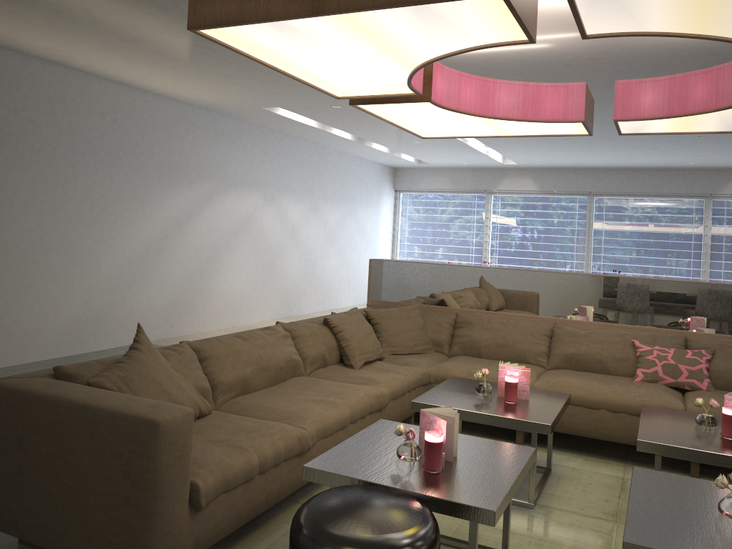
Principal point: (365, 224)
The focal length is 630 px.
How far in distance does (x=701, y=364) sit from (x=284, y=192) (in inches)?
233

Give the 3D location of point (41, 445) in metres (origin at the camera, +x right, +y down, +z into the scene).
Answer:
(-1.05, 0.72, 2.05)

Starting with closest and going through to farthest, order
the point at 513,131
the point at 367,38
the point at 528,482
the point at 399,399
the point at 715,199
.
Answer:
1. the point at 367,38
2. the point at 528,482
3. the point at 399,399
4. the point at 513,131
5. the point at 715,199

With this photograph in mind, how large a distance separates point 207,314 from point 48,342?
207cm

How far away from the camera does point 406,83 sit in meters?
2.92

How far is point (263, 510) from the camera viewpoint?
238cm

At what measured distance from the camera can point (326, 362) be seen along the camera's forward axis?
3.73 m

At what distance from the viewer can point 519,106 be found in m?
3.61

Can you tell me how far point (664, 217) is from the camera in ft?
33.4

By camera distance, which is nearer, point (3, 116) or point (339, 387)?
point (339, 387)

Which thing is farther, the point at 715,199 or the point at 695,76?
the point at 715,199

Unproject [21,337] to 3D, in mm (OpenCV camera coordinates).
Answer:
(-2801, 914, 5142)

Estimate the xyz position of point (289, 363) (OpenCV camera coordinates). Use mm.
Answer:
(-406, 734, 3341)

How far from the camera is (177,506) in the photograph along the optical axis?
6.35 ft

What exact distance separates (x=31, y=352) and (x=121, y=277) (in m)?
1.09

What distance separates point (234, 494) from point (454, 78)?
2322mm

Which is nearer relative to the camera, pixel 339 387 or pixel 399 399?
pixel 339 387

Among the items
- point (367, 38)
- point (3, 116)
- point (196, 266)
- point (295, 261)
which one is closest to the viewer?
point (367, 38)

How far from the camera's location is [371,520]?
1.68 m

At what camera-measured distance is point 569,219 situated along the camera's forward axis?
10.8m

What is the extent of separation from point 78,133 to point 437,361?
3703 millimetres

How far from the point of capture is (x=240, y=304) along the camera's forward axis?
7.80 meters

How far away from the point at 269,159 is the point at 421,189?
14.1 feet
